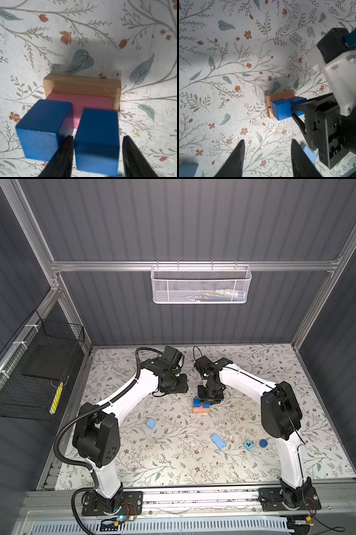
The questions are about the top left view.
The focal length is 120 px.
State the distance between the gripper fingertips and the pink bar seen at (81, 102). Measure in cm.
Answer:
About 3.2 centimeters.
